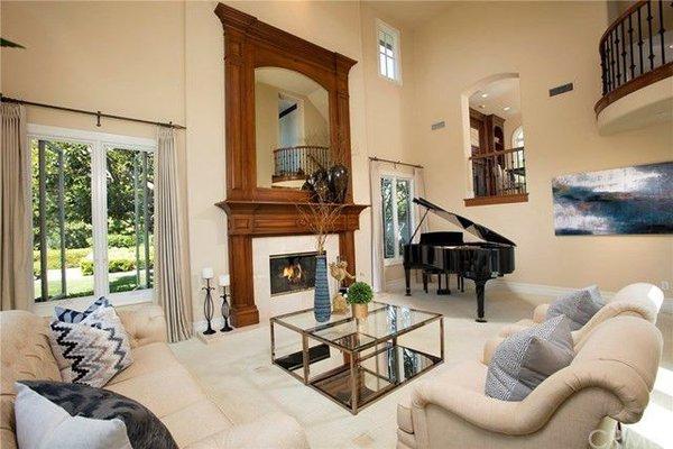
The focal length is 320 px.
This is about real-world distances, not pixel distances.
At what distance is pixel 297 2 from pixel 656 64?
5934mm

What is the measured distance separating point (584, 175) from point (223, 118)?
215 inches

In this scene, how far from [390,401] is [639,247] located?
182 inches

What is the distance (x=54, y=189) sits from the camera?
10.9 ft

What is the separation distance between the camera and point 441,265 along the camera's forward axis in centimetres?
464

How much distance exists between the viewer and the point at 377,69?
21.3 feet

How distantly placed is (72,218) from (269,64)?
3.25 m

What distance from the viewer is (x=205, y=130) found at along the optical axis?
4.18m

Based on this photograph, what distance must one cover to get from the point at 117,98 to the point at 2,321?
298 centimetres

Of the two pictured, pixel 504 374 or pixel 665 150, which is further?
pixel 665 150

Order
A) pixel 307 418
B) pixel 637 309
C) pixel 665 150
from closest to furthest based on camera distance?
pixel 637 309 → pixel 307 418 → pixel 665 150

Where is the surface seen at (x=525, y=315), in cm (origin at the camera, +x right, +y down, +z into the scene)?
(256, 124, 433)

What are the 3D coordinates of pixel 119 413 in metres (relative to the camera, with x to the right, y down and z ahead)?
(-0.59, 0.51, 0.87)

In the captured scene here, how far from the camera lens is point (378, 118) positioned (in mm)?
6441

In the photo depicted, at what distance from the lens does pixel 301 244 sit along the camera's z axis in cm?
498

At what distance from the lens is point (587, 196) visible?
16.3ft

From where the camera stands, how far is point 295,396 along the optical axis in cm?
240

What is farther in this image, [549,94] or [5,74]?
[549,94]

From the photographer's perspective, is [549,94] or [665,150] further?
[549,94]

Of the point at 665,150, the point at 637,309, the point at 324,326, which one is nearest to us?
the point at 637,309

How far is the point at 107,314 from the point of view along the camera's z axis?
1.98m

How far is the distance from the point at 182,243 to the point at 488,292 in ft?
16.9

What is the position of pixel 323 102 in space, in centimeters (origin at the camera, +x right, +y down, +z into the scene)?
(-22, -211, 557)
